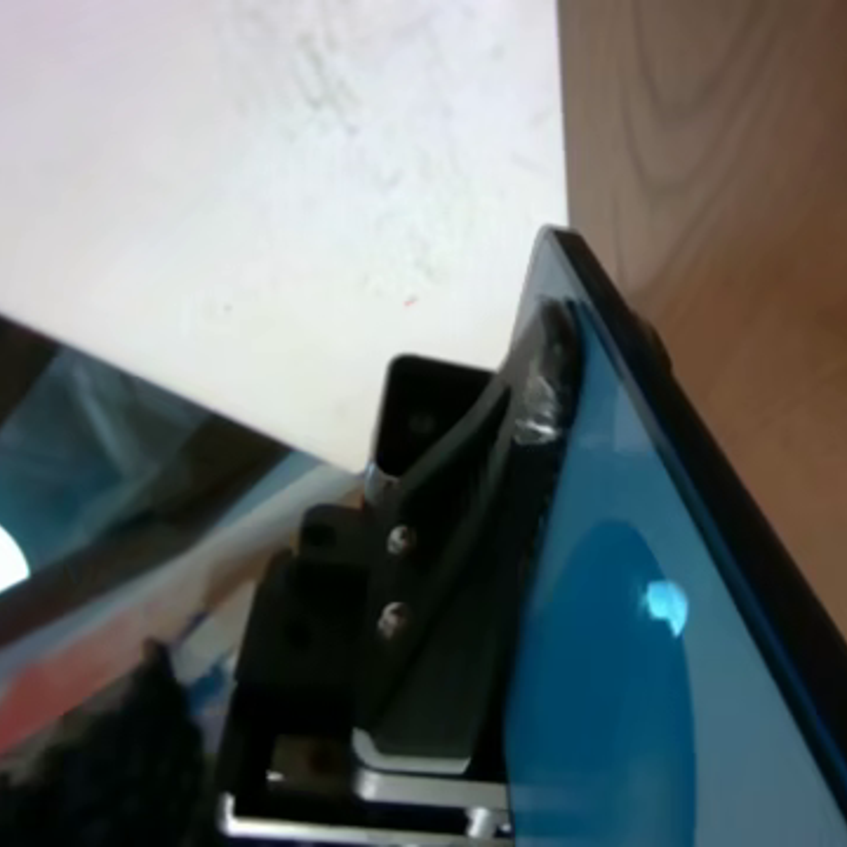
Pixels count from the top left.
distance from camera to the glowing phone seen at (645, 683): 0.093 metres
pre-approach TCP alignment for the glowing phone seen at (645, 683): right: 0.017 metres, then up: 0.003 metres
